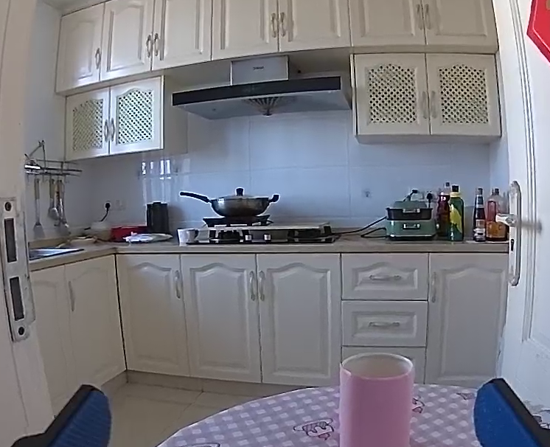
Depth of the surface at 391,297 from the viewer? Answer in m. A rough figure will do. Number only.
2.0

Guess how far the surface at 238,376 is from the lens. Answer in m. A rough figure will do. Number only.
2.2

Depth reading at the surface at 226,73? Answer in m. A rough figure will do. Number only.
2.5

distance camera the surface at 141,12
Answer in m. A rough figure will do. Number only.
2.4

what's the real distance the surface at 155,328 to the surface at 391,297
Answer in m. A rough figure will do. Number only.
1.2

